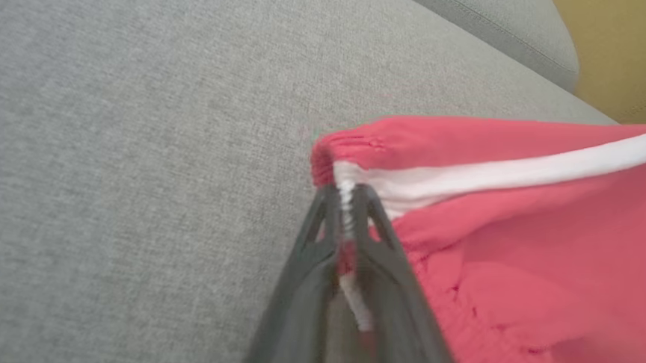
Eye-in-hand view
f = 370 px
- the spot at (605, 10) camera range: 24.0 inches
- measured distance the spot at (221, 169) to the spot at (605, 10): 31.2 inches
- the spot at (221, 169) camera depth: 5.3 inches
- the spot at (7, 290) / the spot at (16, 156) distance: 1.6 inches
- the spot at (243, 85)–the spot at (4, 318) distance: 4.3 inches
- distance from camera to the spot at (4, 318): 3.7 inches
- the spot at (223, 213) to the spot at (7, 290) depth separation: 1.3 inches
